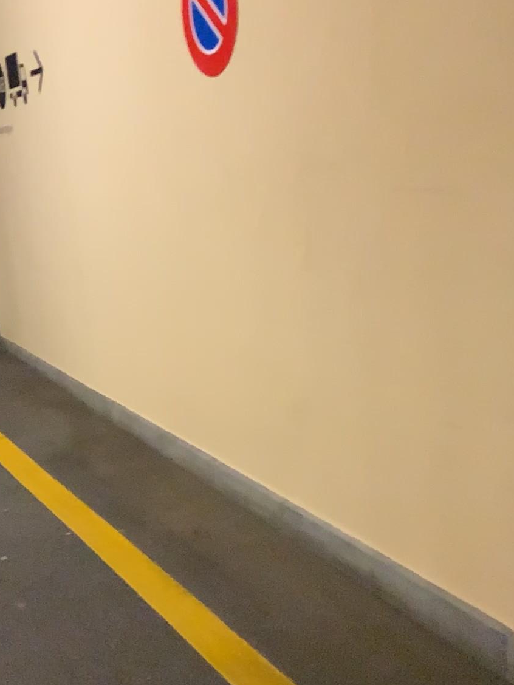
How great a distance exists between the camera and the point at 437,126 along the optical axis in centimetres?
264

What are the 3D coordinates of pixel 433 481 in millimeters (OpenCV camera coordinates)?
(531, 420, 2931)

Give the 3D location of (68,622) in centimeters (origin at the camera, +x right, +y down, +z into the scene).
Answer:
(-63, 94, 318)

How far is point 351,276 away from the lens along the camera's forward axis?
10.3 ft

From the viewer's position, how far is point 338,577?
11.2 feet

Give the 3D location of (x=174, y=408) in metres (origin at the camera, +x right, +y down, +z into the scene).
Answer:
(-0.41, 0.33, 4.72)

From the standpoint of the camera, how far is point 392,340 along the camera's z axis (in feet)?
9.87

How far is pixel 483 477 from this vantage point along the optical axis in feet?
8.90

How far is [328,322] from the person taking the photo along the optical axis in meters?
3.32

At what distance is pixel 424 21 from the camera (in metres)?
2.61

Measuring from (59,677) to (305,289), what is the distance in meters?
1.52

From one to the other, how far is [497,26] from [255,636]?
190 cm

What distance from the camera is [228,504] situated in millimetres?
4175

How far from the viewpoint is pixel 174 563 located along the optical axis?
3607 millimetres

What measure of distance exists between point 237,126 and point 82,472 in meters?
1.97
